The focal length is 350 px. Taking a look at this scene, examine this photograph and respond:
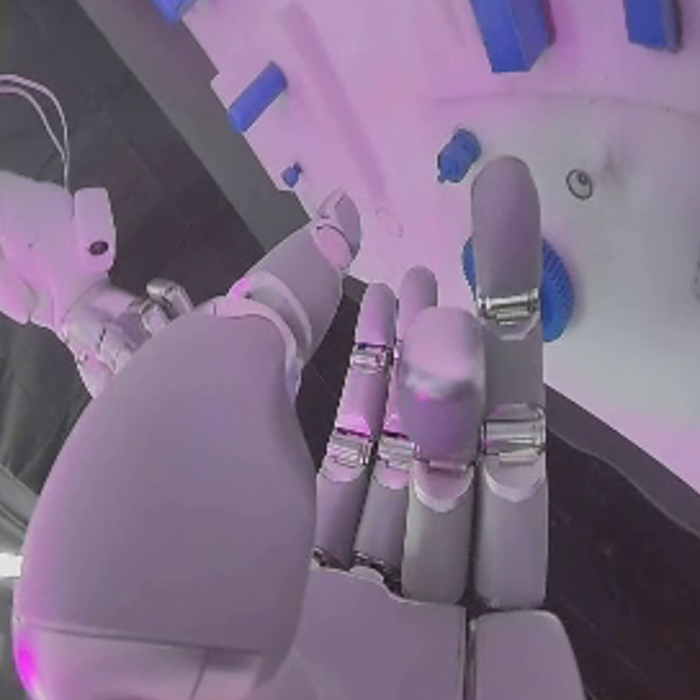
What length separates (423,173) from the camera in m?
0.172

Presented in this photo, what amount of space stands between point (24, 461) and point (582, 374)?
4.911 feet

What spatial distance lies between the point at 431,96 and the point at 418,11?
3.1 centimetres

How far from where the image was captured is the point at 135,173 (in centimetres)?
99.6

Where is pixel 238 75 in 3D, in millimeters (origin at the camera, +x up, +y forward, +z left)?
(178, 239, 82)

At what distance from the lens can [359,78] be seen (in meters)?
0.157

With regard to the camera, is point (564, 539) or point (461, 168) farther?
point (564, 539)

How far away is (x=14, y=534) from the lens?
1458mm

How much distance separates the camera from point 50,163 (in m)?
0.822

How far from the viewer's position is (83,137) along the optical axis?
34.53 inches

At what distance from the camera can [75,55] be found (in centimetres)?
79.1

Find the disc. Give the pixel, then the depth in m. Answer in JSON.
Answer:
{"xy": [557, 292], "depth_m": 0.134}

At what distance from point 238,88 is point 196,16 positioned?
0.063 m

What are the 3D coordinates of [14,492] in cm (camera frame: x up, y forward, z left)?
(-83.6, 165.3, 237.4)

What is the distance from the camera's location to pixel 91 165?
911mm

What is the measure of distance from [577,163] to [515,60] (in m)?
0.040

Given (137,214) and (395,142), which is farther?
(137,214)

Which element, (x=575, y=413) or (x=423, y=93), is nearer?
(x=423, y=93)
